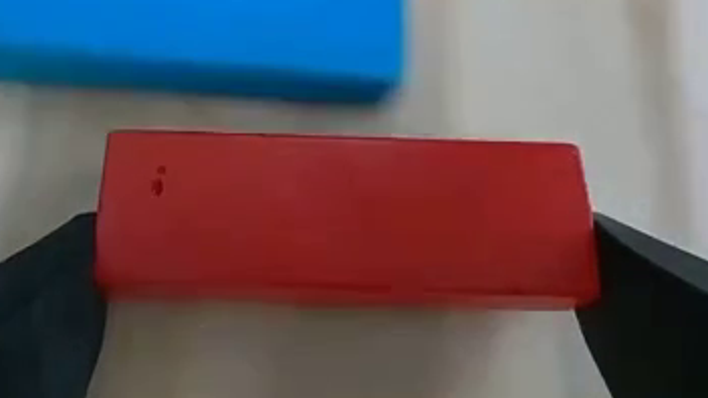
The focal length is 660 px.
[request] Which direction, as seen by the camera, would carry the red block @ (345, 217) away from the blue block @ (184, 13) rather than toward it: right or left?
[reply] right
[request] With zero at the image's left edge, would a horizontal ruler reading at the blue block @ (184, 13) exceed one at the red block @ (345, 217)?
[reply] no
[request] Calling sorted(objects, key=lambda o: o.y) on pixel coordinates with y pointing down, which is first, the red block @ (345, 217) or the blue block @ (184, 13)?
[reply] the blue block
